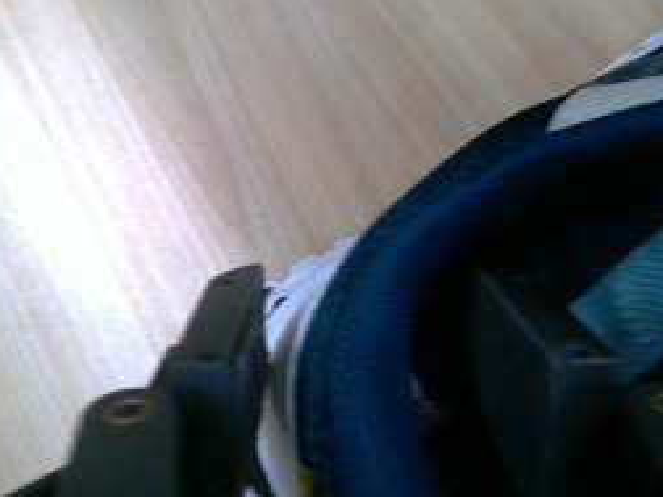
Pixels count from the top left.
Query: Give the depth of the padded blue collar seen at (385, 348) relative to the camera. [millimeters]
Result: About 77 mm
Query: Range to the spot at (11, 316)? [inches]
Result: About 6.5 in
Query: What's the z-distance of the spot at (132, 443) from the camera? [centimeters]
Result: About 6.0 cm
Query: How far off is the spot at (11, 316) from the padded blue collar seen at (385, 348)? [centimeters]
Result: About 13.3 cm
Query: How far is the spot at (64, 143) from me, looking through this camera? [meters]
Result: About 0.171 m
